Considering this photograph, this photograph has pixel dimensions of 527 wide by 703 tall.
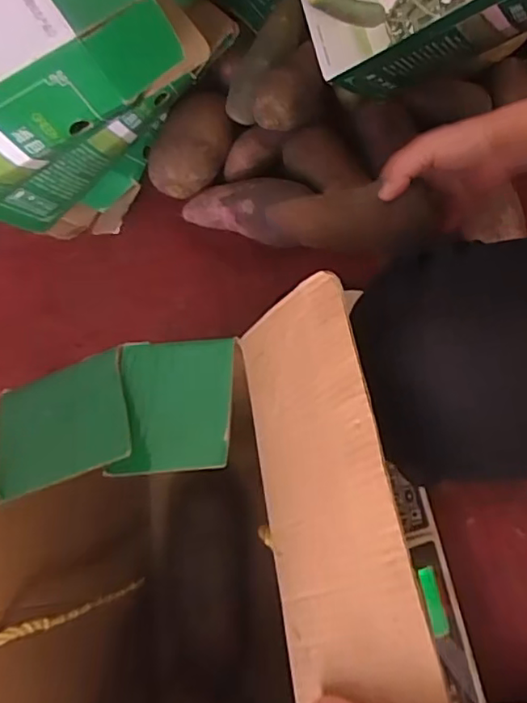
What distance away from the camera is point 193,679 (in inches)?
20.83

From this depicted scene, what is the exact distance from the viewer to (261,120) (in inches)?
26.95

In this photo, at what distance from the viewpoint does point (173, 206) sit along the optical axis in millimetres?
780

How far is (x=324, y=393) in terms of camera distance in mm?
280

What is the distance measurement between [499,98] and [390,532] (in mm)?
716

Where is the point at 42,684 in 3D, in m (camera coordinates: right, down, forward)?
(-0.111, 0.168, 0.384)

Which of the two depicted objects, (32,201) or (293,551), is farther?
(32,201)

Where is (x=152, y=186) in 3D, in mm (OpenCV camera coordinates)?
(-146, -226, 783)

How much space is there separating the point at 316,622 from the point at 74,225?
0.659 metres

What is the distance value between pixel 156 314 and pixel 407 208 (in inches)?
15.51

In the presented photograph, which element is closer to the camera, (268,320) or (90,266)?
(268,320)

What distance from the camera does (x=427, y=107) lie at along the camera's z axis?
0.744 meters

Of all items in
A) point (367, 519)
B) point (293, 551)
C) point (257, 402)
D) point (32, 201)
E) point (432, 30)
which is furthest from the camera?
point (32, 201)

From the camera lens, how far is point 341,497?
0.877 ft

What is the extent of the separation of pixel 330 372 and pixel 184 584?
1.120 ft

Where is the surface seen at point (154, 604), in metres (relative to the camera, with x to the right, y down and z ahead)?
(-0.079, 0.190, 0.545)

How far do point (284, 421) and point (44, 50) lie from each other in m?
0.361

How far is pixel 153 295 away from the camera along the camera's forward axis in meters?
0.769

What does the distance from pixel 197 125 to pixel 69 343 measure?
0.310 metres

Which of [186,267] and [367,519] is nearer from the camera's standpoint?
[367,519]

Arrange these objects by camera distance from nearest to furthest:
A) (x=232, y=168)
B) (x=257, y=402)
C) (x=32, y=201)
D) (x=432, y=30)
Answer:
(x=257, y=402), (x=432, y=30), (x=32, y=201), (x=232, y=168)

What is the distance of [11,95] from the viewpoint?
0.468 metres

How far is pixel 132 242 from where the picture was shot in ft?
2.534
